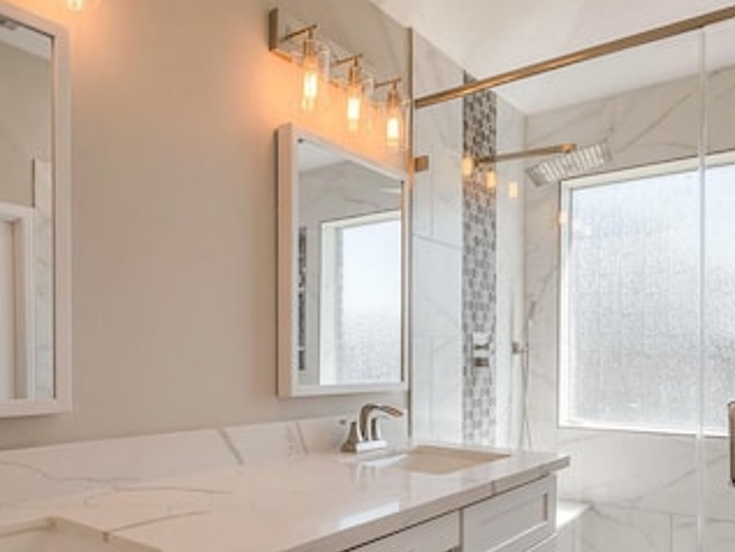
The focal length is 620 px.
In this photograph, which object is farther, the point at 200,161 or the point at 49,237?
the point at 200,161

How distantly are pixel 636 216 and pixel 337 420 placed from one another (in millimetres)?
1378

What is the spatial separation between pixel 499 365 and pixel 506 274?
1.22ft

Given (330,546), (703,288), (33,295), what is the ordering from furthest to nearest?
(703,288), (33,295), (330,546)

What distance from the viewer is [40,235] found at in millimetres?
1232

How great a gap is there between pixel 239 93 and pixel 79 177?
21.2 inches

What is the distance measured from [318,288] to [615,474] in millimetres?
1422

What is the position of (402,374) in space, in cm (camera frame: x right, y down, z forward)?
(12, 35, 219)

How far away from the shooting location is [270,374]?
172 cm

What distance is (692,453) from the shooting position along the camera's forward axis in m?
2.30

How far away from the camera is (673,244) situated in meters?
2.31

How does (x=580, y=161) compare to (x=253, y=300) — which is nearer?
(x=253, y=300)

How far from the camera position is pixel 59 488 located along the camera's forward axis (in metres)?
1.22

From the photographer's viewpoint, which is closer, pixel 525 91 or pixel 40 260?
pixel 40 260

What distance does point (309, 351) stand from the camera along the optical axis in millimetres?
1812

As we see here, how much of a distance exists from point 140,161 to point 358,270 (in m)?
0.80

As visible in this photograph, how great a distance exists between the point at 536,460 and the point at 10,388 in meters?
1.36

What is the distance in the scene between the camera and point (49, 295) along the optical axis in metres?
1.23

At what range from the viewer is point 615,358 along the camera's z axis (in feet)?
7.84

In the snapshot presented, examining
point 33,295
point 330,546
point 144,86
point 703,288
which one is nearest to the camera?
point 330,546

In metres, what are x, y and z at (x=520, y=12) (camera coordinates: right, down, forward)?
(0.57, -0.97, 2.38)

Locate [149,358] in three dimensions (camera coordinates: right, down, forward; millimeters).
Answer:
(-502, 192, 1420)

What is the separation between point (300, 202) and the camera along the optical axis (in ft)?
5.93
